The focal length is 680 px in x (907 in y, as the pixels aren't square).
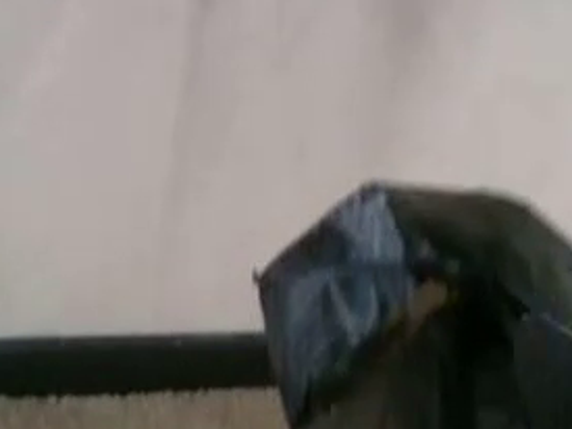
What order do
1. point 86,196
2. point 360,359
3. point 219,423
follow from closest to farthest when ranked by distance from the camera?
point 360,359 < point 86,196 < point 219,423

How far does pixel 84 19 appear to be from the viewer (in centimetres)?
43.4

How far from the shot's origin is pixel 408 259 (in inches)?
13.85

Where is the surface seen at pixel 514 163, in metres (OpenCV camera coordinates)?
(0.202, -0.032, 0.647)

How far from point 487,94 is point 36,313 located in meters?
0.395

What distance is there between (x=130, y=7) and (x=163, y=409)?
28.6cm

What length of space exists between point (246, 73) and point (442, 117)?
0.592ft

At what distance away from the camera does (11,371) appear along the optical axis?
53.8cm

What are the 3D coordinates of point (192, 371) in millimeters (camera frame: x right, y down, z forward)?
(-88, 110, 622)

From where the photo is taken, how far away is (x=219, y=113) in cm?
50.7

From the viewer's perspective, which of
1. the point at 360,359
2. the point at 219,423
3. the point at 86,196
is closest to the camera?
the point at 360,359

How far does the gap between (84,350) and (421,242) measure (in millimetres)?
330

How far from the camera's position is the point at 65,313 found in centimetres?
54.1

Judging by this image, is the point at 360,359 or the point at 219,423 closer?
the point at 360,359

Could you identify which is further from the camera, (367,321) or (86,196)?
(86,196)

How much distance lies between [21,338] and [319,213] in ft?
0.867

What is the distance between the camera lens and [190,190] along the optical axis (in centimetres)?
53.1

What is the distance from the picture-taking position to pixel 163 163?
50.9 centimetres

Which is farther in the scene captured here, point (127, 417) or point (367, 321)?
point (127, 417)

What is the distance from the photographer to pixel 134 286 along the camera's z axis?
1.827 feet

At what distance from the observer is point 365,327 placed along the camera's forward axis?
0.358m

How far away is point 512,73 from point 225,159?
0.242 m

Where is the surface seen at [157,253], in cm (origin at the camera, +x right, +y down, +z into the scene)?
(-10.6, 2.3, 54.7)
